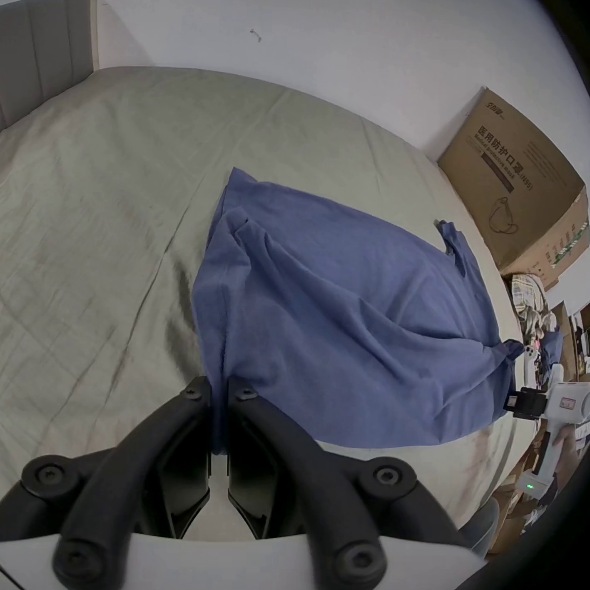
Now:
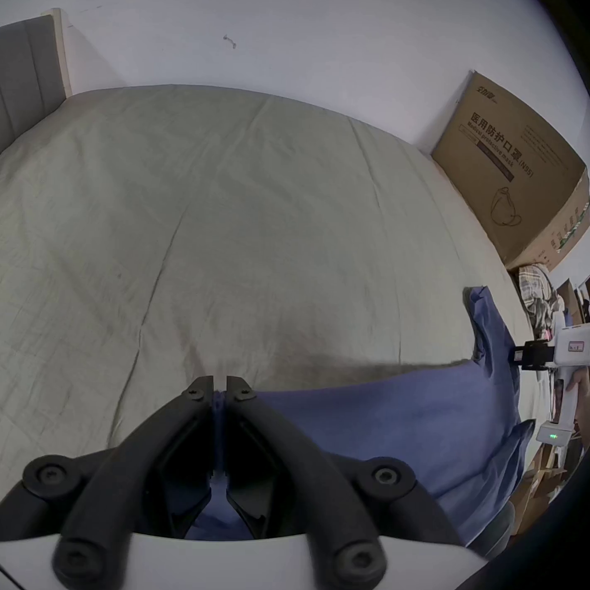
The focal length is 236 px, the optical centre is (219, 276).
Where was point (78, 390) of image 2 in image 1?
[100, 297]
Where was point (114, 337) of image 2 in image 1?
[141, 254]
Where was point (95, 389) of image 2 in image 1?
[117, 296]
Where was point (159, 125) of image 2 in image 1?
[187, 101]
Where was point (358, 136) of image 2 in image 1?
[367, 134]
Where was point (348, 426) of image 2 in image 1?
[346, 355]
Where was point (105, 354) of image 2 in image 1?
[131, 267]
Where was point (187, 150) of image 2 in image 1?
[213, 123]
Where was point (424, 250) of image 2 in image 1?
[418, 233]
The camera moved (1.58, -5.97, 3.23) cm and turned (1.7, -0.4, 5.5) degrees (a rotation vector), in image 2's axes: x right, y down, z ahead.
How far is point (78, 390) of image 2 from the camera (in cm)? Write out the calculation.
Same point in image 1: (100, 297)
Lens distortion: too large to triangulate
Depth ≈ 15.6 cm
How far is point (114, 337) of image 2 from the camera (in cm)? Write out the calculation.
Same point in image 1: (141, 254)
Lens distortion: too large to triangulate
Depth ≈ 18.4 cm
